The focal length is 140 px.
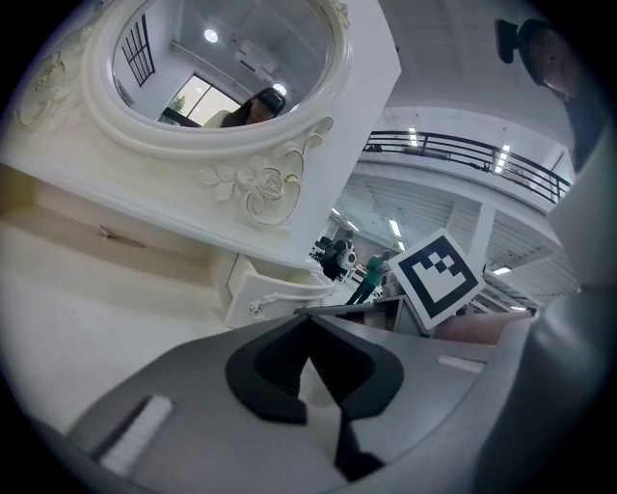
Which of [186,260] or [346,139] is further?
[346,139]

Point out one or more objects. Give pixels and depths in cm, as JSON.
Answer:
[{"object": "open drawer", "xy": [275, 295], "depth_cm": 16.0}]

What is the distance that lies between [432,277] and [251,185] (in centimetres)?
29.9

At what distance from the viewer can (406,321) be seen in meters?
0.09

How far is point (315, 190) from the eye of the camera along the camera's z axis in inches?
16.05

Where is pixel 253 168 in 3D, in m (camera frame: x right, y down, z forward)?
(-0.107, -0.148, 0.250)

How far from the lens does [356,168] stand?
2720mm

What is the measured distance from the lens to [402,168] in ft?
6.99

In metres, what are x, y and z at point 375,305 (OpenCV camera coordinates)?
(0.060, 0.054, 0.119)

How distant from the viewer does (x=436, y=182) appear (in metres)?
1.76

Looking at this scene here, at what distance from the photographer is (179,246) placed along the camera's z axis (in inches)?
8.20

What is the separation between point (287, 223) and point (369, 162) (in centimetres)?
298.7

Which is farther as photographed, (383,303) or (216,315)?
(216,315)

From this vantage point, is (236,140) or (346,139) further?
(346,139)

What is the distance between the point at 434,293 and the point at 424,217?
4.03m

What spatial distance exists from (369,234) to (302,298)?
5109 millimetres

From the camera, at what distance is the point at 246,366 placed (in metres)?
0.05

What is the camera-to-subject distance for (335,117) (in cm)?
33.3
